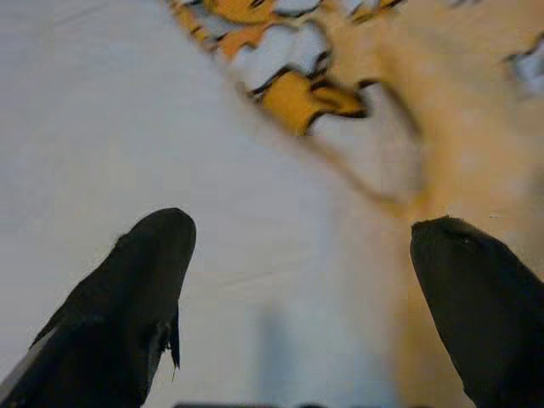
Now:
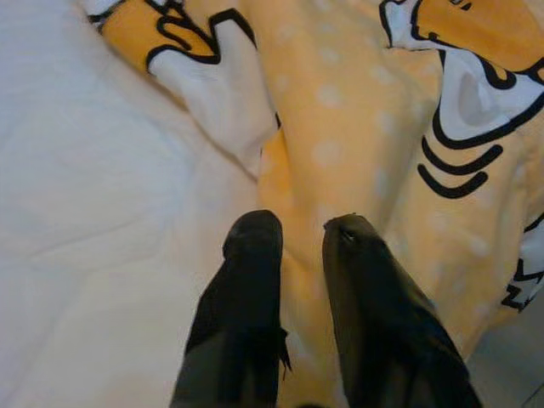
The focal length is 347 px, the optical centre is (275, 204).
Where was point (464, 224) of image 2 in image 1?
out of view
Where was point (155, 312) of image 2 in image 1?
[330, 346]
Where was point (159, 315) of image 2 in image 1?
[333, 349]
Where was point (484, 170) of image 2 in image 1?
out of view
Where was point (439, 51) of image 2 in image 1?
out of view
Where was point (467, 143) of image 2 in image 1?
out of view
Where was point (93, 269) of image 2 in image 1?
[276, 305]
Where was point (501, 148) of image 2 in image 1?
out of view
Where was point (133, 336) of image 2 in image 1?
[313, 364]
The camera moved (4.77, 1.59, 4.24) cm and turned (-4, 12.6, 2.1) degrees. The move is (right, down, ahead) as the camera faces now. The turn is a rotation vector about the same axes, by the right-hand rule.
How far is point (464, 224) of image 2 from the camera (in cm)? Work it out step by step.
In image 1: out of view, so can't triangulate
Estimated depth: about 18.0 cm
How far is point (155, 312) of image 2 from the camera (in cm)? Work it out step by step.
In image 1: (330, 346)
Lens distortion: small
Without the rotation = (330, 346) rotated by (4, -12.6, -2.1) degrees = (257, 316)
Disparity in x = 257 - 155 = 102 px
Pixels from centre = 257 - 275 = -18 px
Depth = (focal length * move right - pixels from centre * move ahead) / disparity = (347 * 4.77 - (-18) * 4.24) / 102 = (1655.19 - (-76.32)) / 102 = 1731.51 / 102 = 17.0 cm
